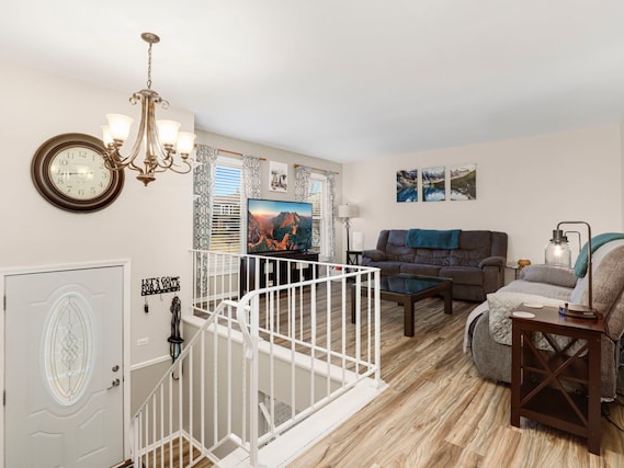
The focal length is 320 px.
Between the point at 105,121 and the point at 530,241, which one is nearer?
the point at 105,121

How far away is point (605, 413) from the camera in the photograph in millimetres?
2042

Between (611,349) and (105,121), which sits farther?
(105,121)

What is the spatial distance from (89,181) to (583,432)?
167 inches

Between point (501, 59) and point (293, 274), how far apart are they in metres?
4.10

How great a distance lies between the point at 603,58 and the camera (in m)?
2.75

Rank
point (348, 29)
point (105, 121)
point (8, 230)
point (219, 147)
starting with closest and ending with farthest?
point (348, 29)
point (8, 230)
point (105, 121)
point (219, 147)

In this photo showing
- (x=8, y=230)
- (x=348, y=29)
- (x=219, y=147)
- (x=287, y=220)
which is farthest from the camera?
(x=287, y=220)

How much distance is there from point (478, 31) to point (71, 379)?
466 centimetres

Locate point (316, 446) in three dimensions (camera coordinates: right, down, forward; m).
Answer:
(0.02, 1.20, 1.81)

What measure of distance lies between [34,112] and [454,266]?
5.71 m

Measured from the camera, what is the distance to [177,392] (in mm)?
3976

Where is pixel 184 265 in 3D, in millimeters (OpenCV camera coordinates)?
(-1570, 392, 3980)

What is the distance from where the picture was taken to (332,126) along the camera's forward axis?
466 cm

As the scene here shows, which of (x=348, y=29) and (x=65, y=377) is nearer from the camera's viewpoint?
(x=348, y=29)

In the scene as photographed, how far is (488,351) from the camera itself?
8.09 ft

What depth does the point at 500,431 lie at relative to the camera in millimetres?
1924

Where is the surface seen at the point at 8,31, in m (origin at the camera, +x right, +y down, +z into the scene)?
(-2.21, -1.48, 2.35)

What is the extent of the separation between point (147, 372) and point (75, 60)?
3.19 meters

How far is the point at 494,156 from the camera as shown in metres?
5.61

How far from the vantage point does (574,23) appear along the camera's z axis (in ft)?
7.44

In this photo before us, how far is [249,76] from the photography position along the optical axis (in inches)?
120

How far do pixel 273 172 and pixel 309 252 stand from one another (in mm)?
1770
